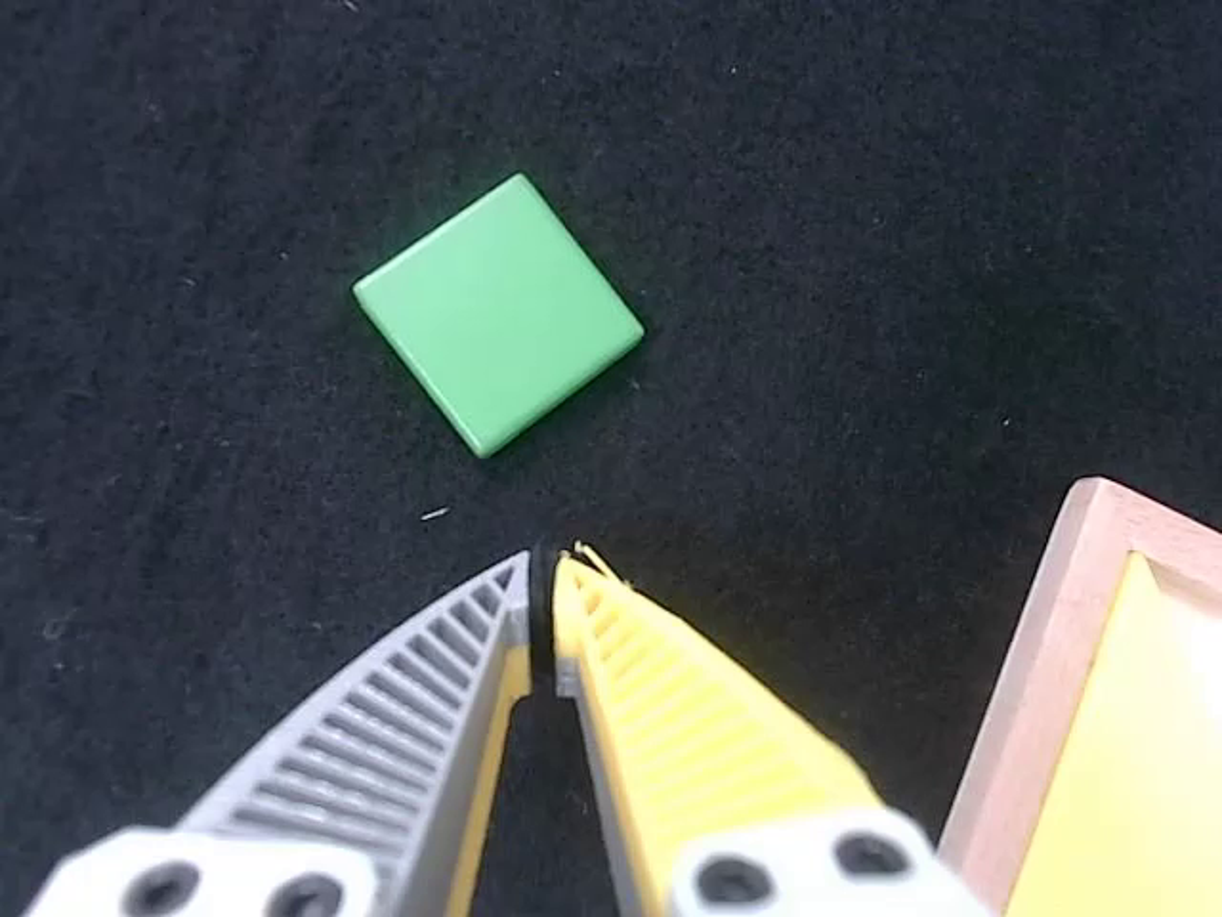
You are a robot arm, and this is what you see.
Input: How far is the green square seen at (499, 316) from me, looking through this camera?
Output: Around 144 millimetres
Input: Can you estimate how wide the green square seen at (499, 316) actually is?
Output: Around 36 millimetres
